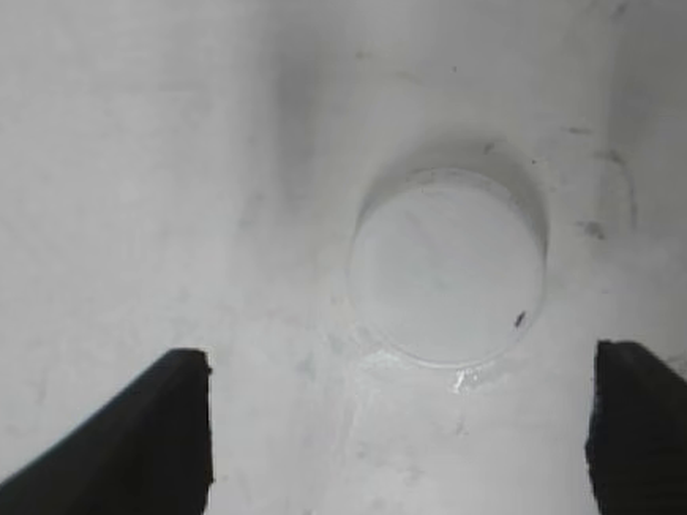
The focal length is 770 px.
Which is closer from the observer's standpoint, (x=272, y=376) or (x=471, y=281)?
(x=471, y=281)

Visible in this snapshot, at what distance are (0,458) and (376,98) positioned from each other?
124mm

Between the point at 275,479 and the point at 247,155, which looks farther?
the point at 275,479

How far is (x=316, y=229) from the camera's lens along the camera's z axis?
0.506ft

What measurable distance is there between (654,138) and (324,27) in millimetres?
62

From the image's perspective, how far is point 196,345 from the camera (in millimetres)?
169

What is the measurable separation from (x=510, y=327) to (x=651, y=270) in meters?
0.029

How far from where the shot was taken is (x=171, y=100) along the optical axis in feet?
0.494

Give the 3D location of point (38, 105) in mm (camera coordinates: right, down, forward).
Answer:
(-59, -30, 156)

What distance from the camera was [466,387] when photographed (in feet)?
0.525

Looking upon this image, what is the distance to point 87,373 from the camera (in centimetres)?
17.7

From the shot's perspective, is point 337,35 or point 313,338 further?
point 313,338

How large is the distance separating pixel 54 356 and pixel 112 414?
0.086 meters

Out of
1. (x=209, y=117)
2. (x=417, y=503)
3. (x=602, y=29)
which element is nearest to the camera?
(x=602, y=29)

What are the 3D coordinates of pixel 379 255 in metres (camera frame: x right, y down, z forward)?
(0.007, 0.000, 0.147)

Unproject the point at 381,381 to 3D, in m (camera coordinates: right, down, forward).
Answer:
(0.008, 0.026, 0.164)

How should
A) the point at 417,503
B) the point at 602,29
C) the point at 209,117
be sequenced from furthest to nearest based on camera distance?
1. the point at 417,503
2. the point at 209,117
3. the point at 602,29

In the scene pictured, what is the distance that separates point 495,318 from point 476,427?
29 millimetres

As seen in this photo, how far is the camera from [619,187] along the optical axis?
13.9cm

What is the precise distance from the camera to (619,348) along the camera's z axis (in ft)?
0.366

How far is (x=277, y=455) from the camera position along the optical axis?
17.5 centimetres

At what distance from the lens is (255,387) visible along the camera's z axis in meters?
0.170

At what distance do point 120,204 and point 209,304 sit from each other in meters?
0.027
